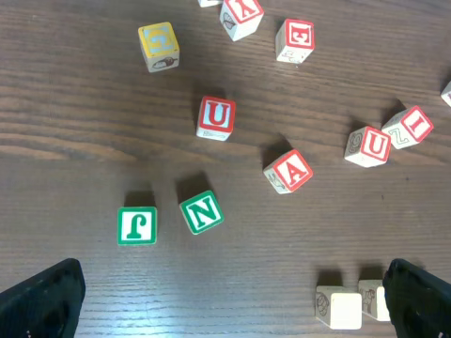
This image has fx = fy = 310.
- What would you say the width of the green-faced cube at (136, 217) is (meters)? Tell me briefly.
- 0.03 metres wide.
- width of the red-bordered cube at (295, 38) (meters)? Tell me briefly.
- 0.04 metres
- Can I get the width of the red-lettered cube at (288, 172) (meters)? Tell me briefly.
- Maybe 0.04 metres.
- For the red-bordered cube at (295, 38) and the green-faced cube at (136, 217), whose distance to the camera is larger? Tell me briefly.
- The farther one is the red-bordered cube.
